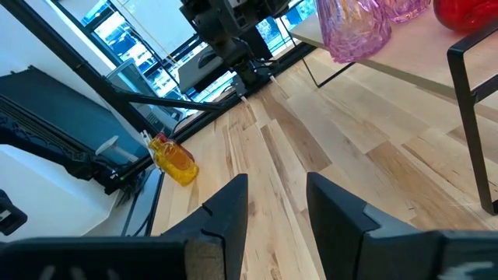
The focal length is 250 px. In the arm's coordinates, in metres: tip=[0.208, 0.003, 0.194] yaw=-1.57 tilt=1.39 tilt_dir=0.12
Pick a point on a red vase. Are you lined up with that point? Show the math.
Red vase: pixel (464, 15)
Spot straight below the gripper: below the picture
Offset right in the picture ≈ 0.156 m
Offset up in the picture ≈ 0.137 m
Picture right, in the arm's axes = (cos(yaw), sin(yaw)) = (cos(-1.57), sin(-1.57)) = (0.001, -1.000)
Picture up, in the arm's axes = (-sin(yaw), cos(yaw)) = (1.000, 0.001)
Move = offset right * picture right + offset up * picture up = 0.156 * (0.001, -1.000) + 0.137 * (1.000, 0.001) = (0.137, -0.156) m
Goal = tip + move = (0.208, 0.003) + (0.137, -0.156) = (0.345, -0.153) m
Length of the move = sqrt(0.137^2 + (-0.156)^2) = 0.208 m
Lined up (within 0.02 m)? 0.208 >= 0.02, so no
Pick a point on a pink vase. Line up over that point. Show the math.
Pink vase: pixel (353, 19)
Spot straight below the gripper: below the picture
Offset right in the picture ≈ 0.100 m
Offset up in the picture ≈ 0.216 m
Picture right, in the arm's axes = (cos(yaw), sin(yaw)) = (cos(-1.57), sin(-1.57)) = (0.001, -1.000)
Picture up, in the arm's axes = (-sin(yaw), cos(yaw)) = (1.000, 0.001)
Move = offset right * picture right + offset up * picture up = 0.100 * (0.001, -1.000) + 0.216 * (1.000, 0.001) = (0.216, -0.100) m
Goal = tip + move = (0.208, 0.003) + (0.216, -0.100) = (0.424, -0.097) m
Length of the move = sqrt(0.216^2 + (-0.100)^2) = 0.238 m
Lined up before the move (within 0.02 m)? 0.238 >= 0.02, so no
